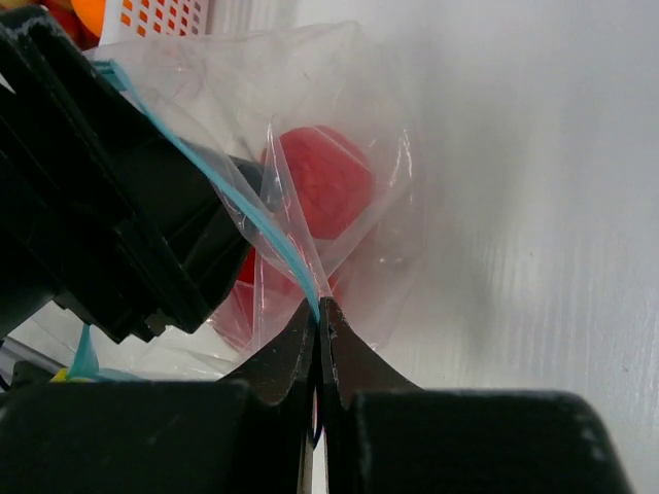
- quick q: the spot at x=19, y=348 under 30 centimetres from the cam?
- no
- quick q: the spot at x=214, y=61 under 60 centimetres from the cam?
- yes
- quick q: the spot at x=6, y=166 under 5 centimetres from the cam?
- no
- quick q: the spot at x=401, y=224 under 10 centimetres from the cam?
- no
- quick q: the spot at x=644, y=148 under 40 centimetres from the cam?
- yes
